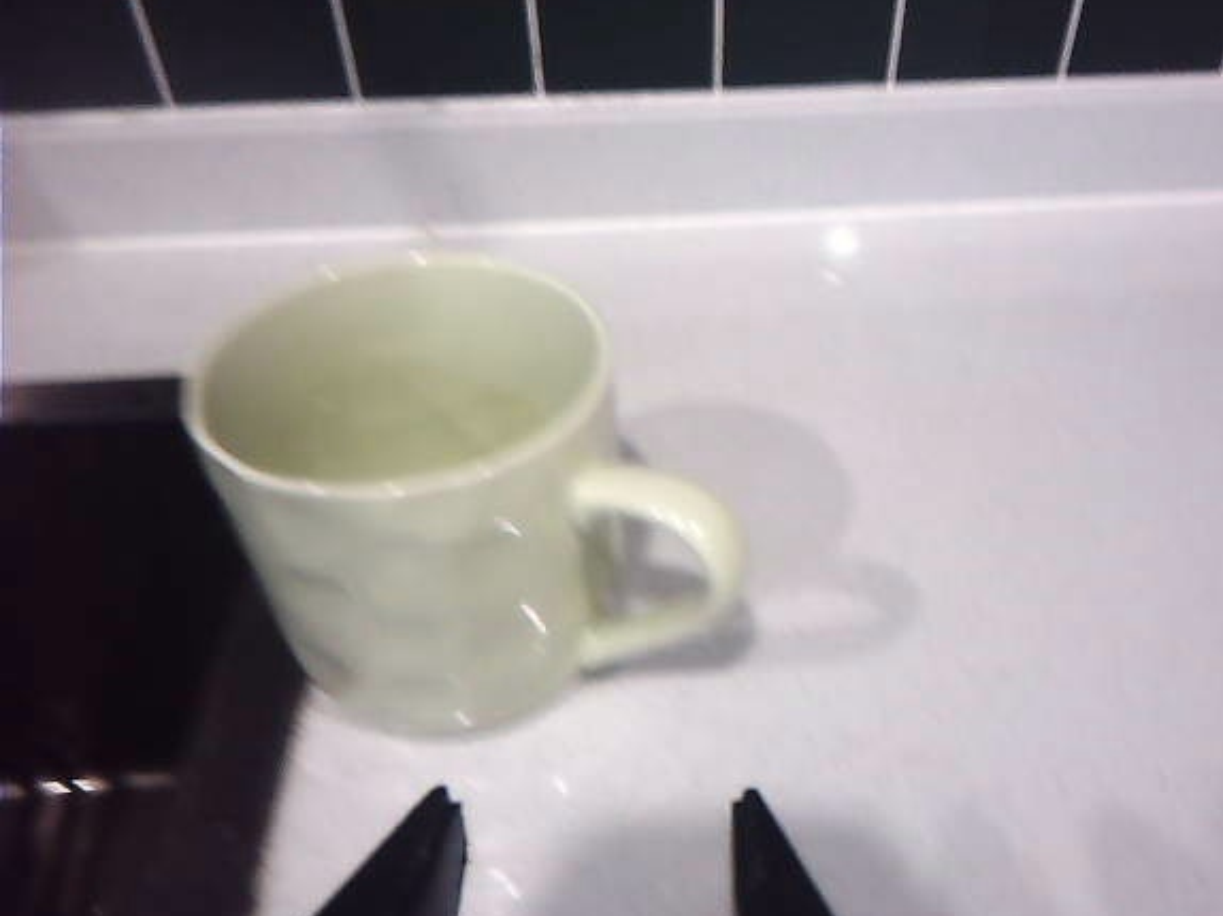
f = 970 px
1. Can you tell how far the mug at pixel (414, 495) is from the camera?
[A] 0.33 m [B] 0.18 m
B
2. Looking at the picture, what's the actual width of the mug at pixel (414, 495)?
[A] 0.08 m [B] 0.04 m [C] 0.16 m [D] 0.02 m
A
